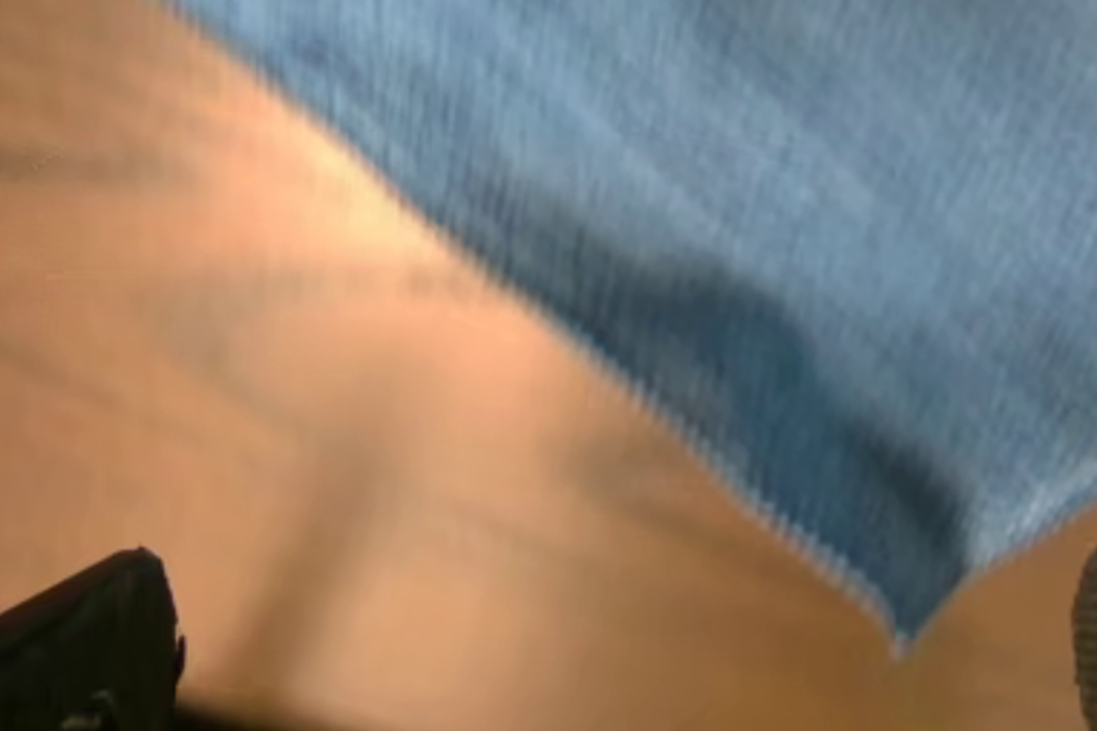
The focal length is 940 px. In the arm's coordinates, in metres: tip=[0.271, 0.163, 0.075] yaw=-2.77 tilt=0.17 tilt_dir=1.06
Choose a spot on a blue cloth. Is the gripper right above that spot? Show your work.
Blue cloth: pixel (960, 90)
Spot straight below the gripper: (678, 225)
Offset right in the image ≈ 0.044 m
Offset up in the image ≈ 0.028 m
Image right, in the arm's axes = (cos(yaw), sin(yaw)) = (cos(-2.77), sin(-2.77)) = (-0.932, -0.363)
Image up, in the arm's axes = (-sin(yaw), cos(yaw)) = (0.363, -0.932)
Move = offset right × image right + offset up × image up = 0.044 × (-0.932, -0.363) + 0.028 × (0.363, -0.932) = (-0.031, -0.042) m
Target = tip + move = (0.271, 0.163) + (-0.031, -0.042) = (0.240, 0.121) m
Length of the move = √((-0.031)² + (-0.042)²) = 0.052 m
Lined up (within 0.02 m)? 0.052 ≥ 0.02, so no
